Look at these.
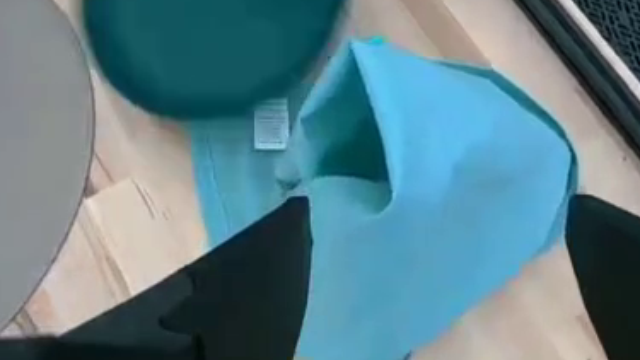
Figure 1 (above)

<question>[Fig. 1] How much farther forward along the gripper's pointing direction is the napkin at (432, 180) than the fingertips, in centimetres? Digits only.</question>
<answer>11.9</answer>
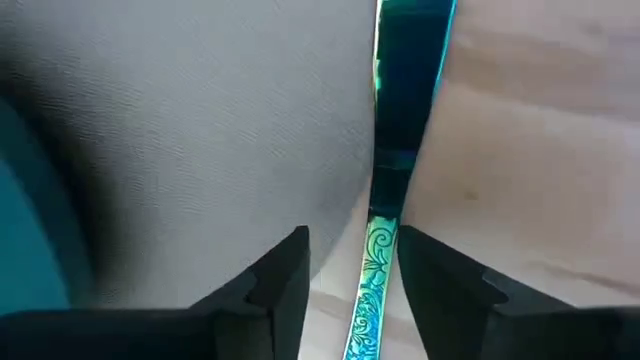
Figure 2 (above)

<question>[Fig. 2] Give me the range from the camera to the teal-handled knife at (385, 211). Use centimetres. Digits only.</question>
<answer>11.5</answer>
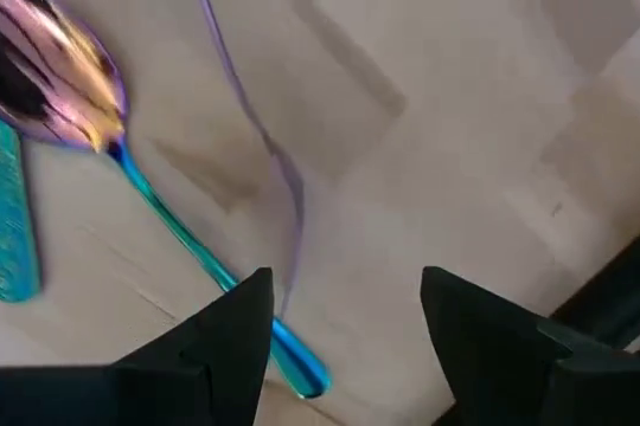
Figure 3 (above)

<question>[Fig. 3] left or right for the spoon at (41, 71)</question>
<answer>left</answer>
